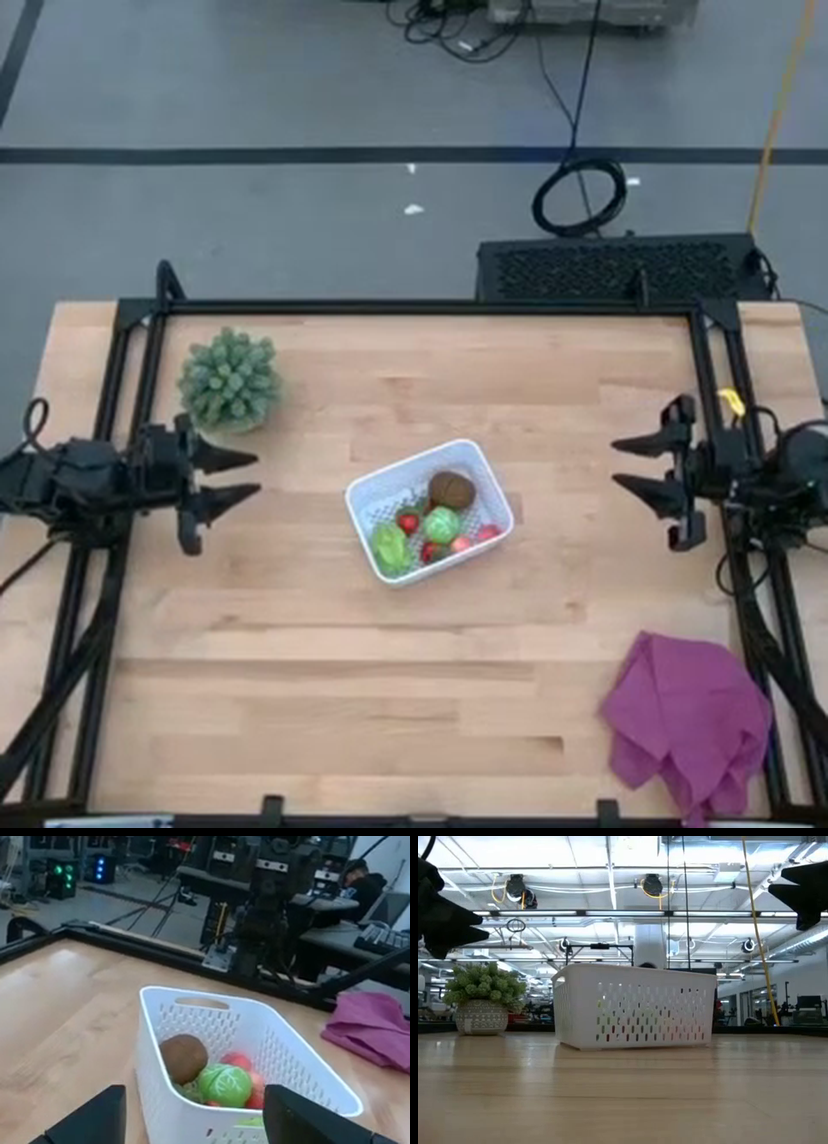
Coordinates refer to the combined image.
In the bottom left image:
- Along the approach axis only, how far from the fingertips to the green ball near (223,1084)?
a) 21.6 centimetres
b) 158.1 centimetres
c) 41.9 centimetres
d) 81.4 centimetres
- a
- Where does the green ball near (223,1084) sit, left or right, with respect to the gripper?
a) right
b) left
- a
